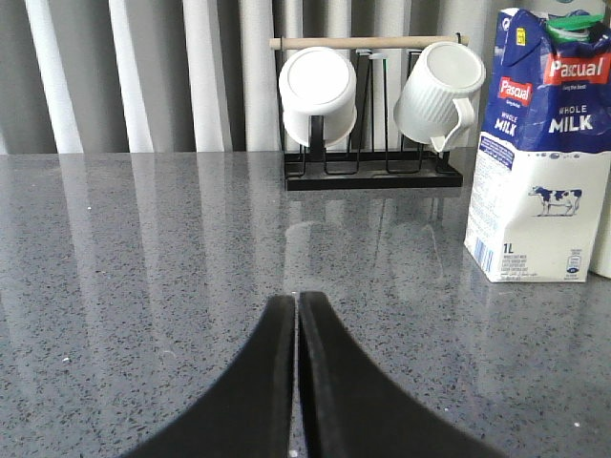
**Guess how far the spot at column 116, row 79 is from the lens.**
around 75.2 cm

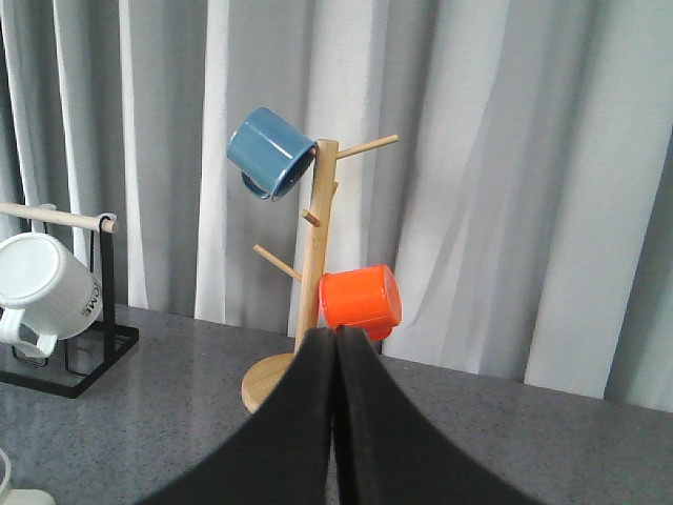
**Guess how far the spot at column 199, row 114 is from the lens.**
around 67.2 cm

